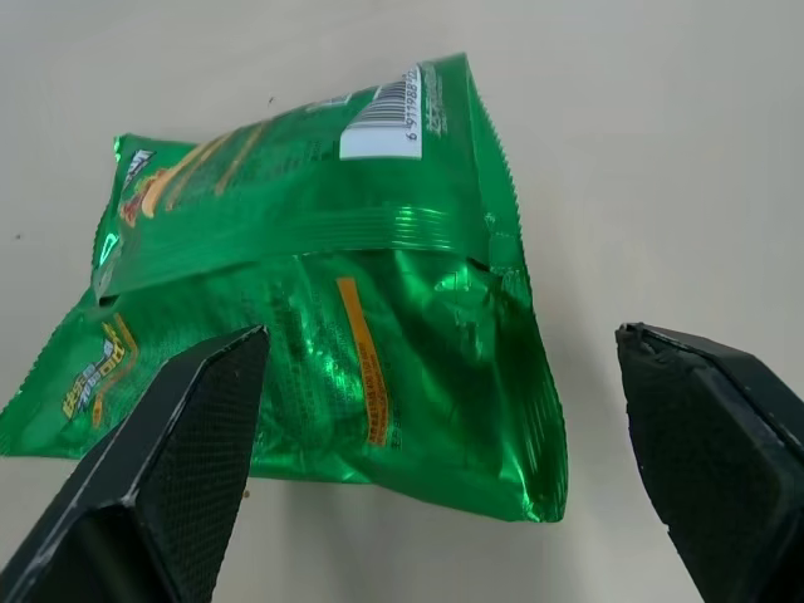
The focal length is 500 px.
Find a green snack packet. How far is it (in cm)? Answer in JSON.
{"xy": [313, 289], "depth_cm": 11.1}
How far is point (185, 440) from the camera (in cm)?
6.5
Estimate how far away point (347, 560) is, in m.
0.119
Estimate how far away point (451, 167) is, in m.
0.123
